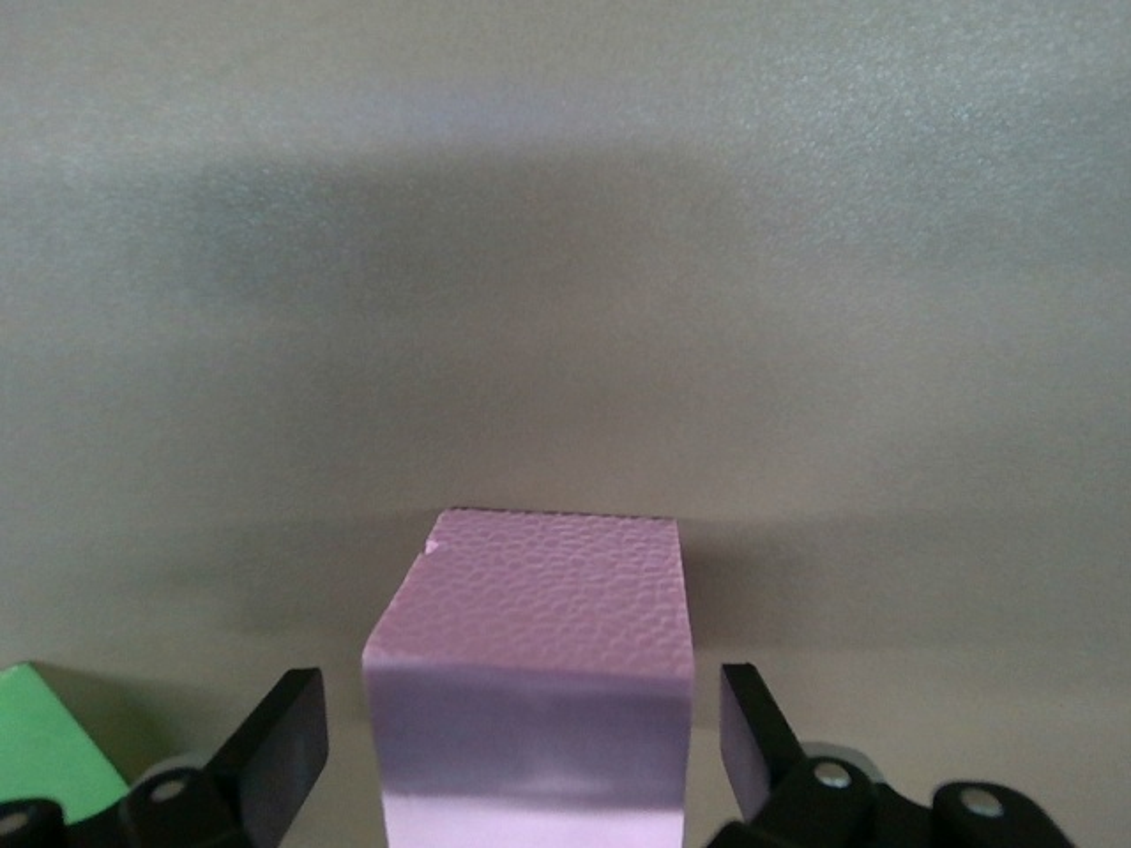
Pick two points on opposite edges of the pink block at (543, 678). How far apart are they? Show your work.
Actual size: about 5.7 cm
Edges: (366, 678), (691, 678)
Size in pixels = 691 - 366 = 325 px
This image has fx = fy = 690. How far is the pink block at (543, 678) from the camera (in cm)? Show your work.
Distance from the camera = focal length * actual size / size in pixels = 690 * 5.7 / 325 = 12.1 cm
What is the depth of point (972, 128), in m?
0.138
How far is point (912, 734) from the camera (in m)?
0.188
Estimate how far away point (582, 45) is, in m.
0.139
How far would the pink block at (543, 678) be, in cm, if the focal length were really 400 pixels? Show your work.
Distance from the camera = focal length * actual size / size in pixels = 400 * 5.7 / 325 = 7.0 cm
